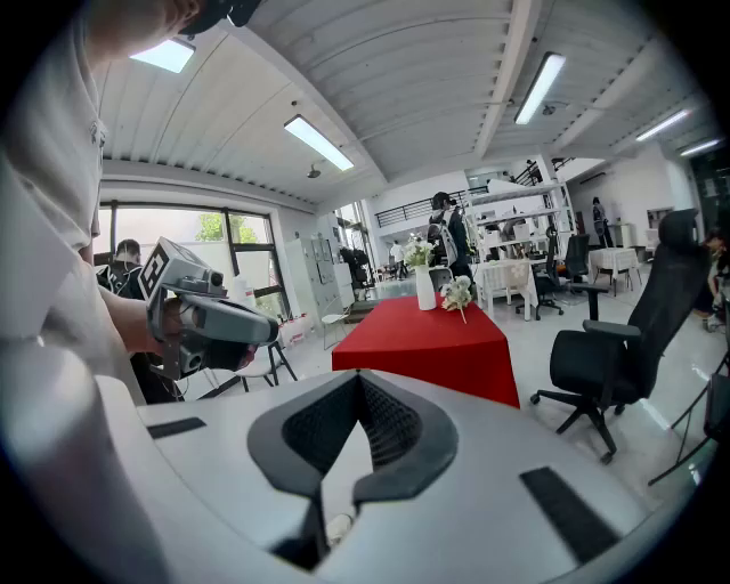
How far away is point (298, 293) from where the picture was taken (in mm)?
3148

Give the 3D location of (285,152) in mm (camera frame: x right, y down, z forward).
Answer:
(-1063, -1898, 1923)

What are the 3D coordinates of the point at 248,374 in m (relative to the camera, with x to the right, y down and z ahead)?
(-0.956, 0.726, 1.207)

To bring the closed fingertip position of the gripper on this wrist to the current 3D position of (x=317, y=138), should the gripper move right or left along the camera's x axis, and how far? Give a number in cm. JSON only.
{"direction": "left", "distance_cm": 46.5}

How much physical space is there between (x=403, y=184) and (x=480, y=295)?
8.754 feet

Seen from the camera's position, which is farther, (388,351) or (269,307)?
(269,307)

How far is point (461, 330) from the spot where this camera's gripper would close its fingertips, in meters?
0.59

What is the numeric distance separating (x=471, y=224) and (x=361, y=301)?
2936mm

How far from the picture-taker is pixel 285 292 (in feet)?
10.86

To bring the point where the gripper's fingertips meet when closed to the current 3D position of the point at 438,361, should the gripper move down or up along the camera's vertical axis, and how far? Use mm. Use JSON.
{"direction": "down", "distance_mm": 173}

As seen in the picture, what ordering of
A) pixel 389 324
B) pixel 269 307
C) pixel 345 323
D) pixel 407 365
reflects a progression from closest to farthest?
1. pixel 407 365
2. pixel 389 324
3. pixel 269 307
4. pixel 345 323

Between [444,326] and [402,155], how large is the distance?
320.9 centimetres

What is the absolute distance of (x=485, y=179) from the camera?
19.622ft

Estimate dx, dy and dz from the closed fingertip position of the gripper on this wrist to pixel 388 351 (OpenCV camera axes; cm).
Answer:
(9.3, 15.5, 43.4)

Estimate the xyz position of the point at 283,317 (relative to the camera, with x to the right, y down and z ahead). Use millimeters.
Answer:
(-1563, 585, 3235)

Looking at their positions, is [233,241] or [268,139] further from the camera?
[233,241]

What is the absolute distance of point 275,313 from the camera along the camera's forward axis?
309.0cm

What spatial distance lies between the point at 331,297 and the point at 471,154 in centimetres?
408.9

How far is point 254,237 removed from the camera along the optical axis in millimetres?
2880

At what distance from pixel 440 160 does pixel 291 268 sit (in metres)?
3.66

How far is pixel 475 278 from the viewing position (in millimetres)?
2498

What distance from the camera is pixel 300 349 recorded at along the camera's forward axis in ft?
8.77

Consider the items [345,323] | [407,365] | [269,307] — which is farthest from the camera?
[345,323]

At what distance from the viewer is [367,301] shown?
4.19 metres

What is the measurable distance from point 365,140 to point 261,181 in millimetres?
1832

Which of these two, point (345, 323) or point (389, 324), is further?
point (345, 323)

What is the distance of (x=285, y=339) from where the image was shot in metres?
2.52
